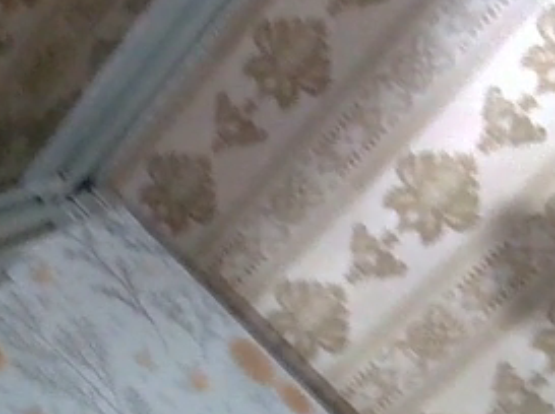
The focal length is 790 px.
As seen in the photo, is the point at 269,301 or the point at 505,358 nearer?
the point at 505,358

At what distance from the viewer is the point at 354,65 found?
0.564 meters

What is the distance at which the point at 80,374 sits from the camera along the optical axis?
42.8cm

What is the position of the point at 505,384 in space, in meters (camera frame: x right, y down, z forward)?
(0.161, 0.126, 0.576)

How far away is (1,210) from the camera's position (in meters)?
0.496

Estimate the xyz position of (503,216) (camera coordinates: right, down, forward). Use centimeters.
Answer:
(15.5, 0.6, 55.5)

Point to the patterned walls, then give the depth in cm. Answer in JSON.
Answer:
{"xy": [553, 55], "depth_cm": 52.6}

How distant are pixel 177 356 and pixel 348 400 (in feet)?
0.561

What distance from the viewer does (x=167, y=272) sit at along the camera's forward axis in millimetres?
562

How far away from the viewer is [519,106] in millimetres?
538

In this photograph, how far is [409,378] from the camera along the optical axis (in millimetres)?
597

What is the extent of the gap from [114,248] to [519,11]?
314mm

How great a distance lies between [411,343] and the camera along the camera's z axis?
59.1 centimetres

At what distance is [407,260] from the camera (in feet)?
1.903

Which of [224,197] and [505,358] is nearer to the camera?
[505,358]

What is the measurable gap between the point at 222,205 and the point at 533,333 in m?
0.243

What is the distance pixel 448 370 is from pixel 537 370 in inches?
2.41

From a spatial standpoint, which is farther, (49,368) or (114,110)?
(114,110)
